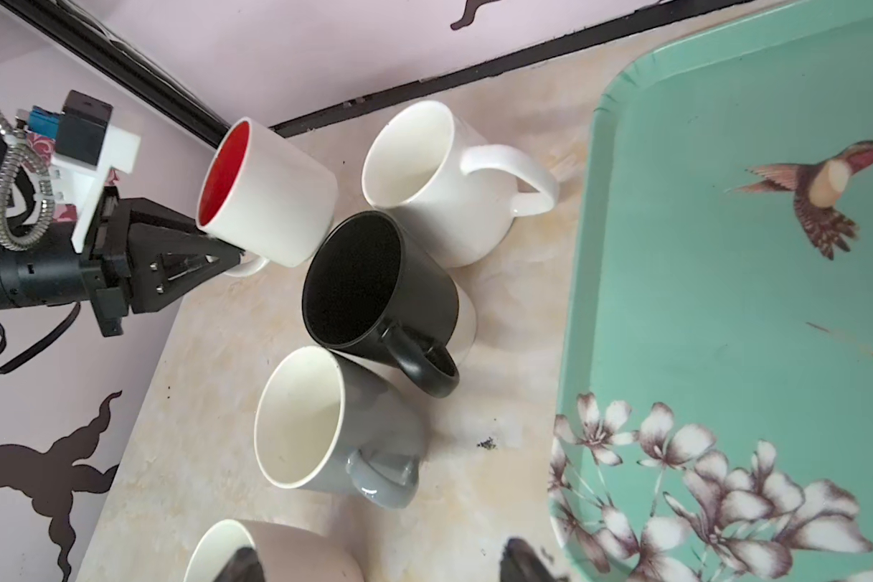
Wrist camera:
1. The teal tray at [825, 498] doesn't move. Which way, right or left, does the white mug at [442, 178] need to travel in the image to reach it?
right
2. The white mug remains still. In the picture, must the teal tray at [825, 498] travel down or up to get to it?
up
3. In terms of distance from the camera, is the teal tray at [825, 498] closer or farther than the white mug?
closer
